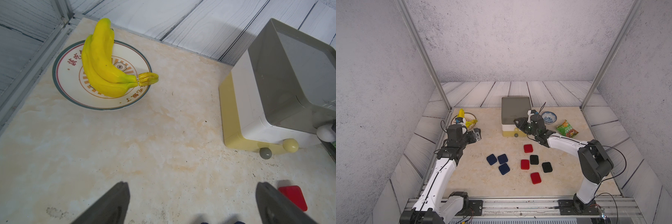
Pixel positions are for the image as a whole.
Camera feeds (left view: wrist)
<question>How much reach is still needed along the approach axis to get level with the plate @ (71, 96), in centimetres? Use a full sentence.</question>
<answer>The forward distance from the fingertips along the tool axis to the plate @ (71, 96) is 19.2 cm.</answer>
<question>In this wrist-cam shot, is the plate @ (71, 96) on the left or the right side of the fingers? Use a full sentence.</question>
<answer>In the photo, the plate @ (71, 96) is found to the left of the gripper.</answer>
